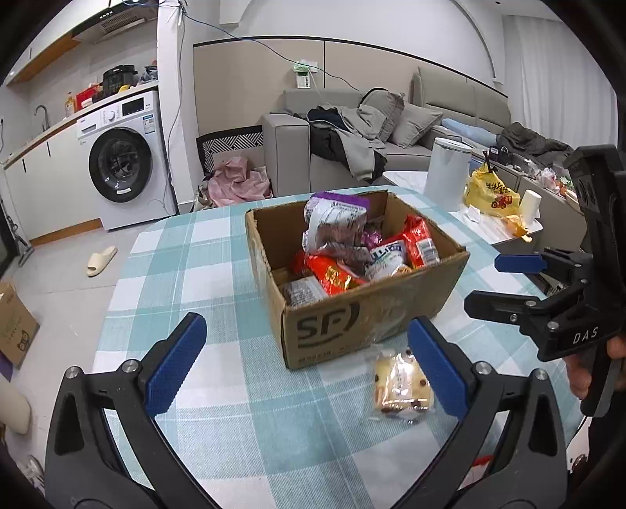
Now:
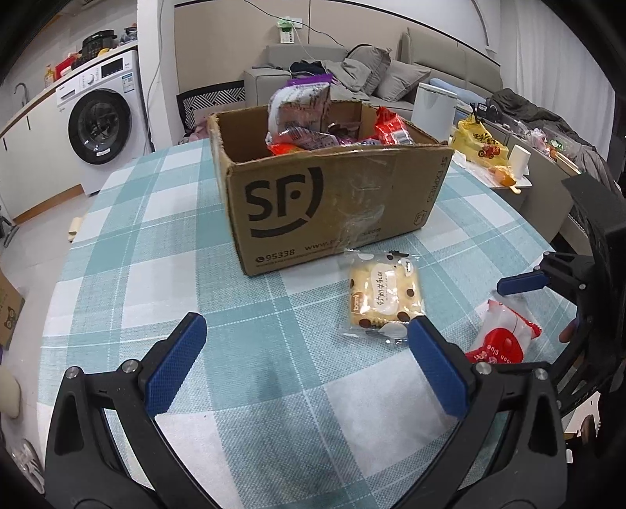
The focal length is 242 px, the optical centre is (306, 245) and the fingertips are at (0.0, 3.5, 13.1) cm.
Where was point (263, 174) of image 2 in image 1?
[313, 312]
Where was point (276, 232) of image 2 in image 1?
[317, 343]
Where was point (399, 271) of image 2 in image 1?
[414, 365]
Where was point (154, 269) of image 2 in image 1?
[201, 356]
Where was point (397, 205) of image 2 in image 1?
[417, 307]
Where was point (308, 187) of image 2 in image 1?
[347, 315]
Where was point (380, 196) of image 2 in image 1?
[403, 307]
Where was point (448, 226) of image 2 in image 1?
[461, 308]
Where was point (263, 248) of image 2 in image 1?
[305, 353]
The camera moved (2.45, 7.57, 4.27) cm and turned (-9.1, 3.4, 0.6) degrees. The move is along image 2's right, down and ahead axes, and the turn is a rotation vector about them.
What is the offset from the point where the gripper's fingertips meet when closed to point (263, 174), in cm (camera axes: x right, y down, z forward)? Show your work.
Same point in image 1: (313, 312)
Lens distortion: small
Corrected for the turn = (313, 312) rotated by (9.1, -3.4, -0.6) degrees = (299, 272)
Shift in y = 272 − 174 = 98 px
Pixels from centre = 272 − 245 = 27 px
Depth = (focal length × move down − pixels from centre × move ahead) ÷ shift = (242 × 7.57 − 27 × 4.27) ÷ 98 = (1831.94 − 115.29) ÷ 98 = 1716.65 ÷ 98 = 17.5 cm
Right of the camera ≈ -3.2 cm
Down from the camera ≈ -5.3 cm
From the fingertips = (right, down, depth) − fingertips = (-3.2, -5.3, 17.5) − (0.0, 3.5, 13.1) = (-3.2, -8.8, 4.4) cm
Between the fingers? no
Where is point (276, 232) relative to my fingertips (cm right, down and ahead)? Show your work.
Same point in image 1: (317, 343)
Lens distortion: too large to triangulate
Depth ≈ 21.0 cm
Right of the camera = (x − centre x) × depth ÷ focal length = (276 − 306) × 21.0 ÷ 242 = -2.6 cm
Down from the camera = (y − centre y) × depth ÷ focal length = (232 − 245) × 21.0 ÷ 242 = -1.1 cm
From the fingertips = (right, down, depth) − fingertips = (-2.6, -1.1, 21.0) − (0.0, 3.5, 13.1) = (-2.6, -4.6, 7.9) cm
Between the fingers? no
